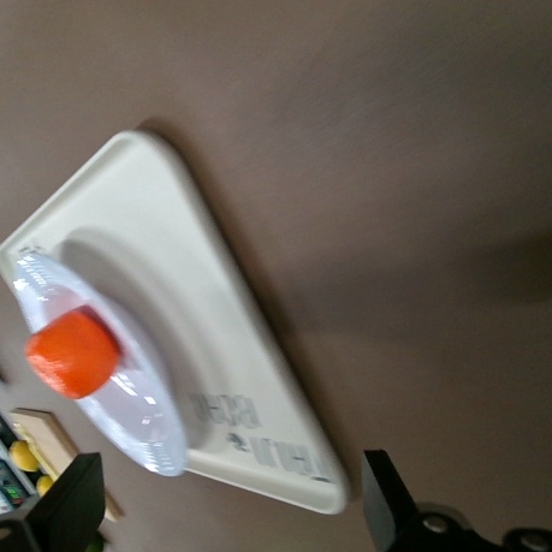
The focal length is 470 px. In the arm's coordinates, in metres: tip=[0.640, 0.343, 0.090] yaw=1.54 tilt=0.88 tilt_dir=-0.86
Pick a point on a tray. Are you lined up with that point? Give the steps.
Tray: pixel (202, 302)
Spot straight below the gripper: (367, 326)
Error right in the image ≈ -0.109 m
Error up in the image ≈ -0.037 m (as if seen from straight overhead; perspective puts the point's pixel above the landing spot)
Image right, in the arm's axes = (cos(yaw), sin(yaw)) = (cos(1.54), sin(1.54)) = (0.031, 1.000)
Image up, in the arm's axes = (-sin(yaw), cos(yaw)) = (-1.000, 0.031)
Move = error right × image right + error up × image up = -0.109 × (0.031, 1.000) + (-0.037) × (-1.000, 0.031) = (0.034, -0.110) m
Goal = tip + move = (0.640, 0.343) + (0.034, -0.110) = (0.674, 0.233) m
Length of the move = √(0.034² + (-0.110)²) = 0.115 m
Lined up (within 0.02 m)? 0.115 ≥ 0.02, so no
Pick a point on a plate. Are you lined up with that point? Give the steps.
Plate: pixel (146, 423)
Spot straight below the gripper: (367, 326)
Error right in the image ≈ -0.181 m
Error up in the image ≈ -0.203 m
Image right, in the arm's axes = (cos(yaw), sin(yaw)) = (cos(1.54), sin(1.54)) = (0.031, 1.000)
Image up, in the arm's axes = (-sin(yaw), cos(yaw)) = (-1.000, 0.031)
Move = error right × image right + error up × image up = -0.181 × (0.031, 1.000) + (-0.203) × (-1.000, 0.031) = (0.197, -0.187) m
Goal = tip + move = (0.640, 0.343) + (0.197, -0.187) = (0.837, 0.156) m
Length of the move = √(0.197² + (-0.187)²) = 0.272 m
Lined up (within 0.02 m)? 0.272 ≥ 0.02, so no
